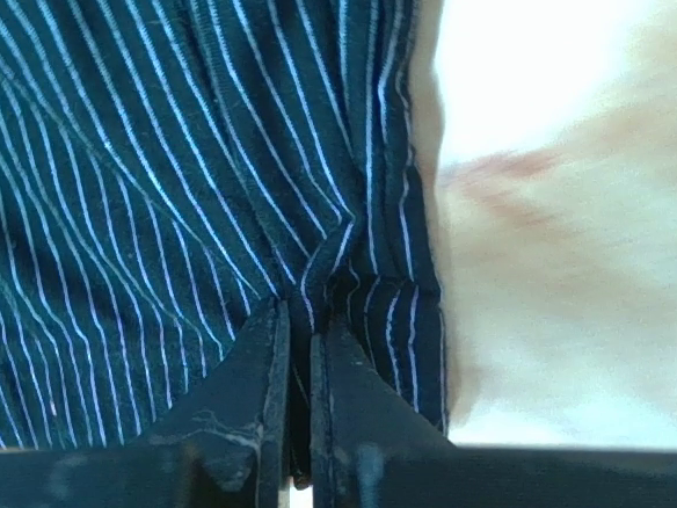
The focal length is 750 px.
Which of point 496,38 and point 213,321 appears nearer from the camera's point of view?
point 496,38

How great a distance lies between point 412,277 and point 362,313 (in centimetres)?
1.1

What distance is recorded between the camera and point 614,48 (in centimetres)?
11.0

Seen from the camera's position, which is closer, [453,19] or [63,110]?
[453,19]

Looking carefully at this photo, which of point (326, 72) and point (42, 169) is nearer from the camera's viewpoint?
point (326, 72)

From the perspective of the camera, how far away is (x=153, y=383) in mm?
165

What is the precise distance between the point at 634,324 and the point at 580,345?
1.0cm

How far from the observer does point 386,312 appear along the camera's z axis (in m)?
0.139

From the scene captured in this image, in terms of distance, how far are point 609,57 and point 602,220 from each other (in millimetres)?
26

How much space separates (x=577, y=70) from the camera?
0.114 metres

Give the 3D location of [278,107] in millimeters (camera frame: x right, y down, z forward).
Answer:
(-11, -26, 131)

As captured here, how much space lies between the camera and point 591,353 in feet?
0.435

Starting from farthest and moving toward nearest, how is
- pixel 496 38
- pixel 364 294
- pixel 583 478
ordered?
pixel 364 294, pixel 496 38, pixel 583 478

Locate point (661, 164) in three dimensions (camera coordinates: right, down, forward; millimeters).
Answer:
(49, -14, 115)

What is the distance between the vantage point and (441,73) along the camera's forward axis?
0.123 metres

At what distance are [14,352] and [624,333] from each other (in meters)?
0.132

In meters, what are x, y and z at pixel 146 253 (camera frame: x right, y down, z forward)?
(-0.040, 0.000, 0.154)

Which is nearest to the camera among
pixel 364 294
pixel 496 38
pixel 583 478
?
pixel 583 478

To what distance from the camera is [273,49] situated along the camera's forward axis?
128mm

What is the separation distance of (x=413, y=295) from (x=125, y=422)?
0.076 metres

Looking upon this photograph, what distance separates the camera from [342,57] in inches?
4.88

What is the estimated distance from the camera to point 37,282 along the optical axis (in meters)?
0.165

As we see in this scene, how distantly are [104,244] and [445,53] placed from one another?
0.269 ft
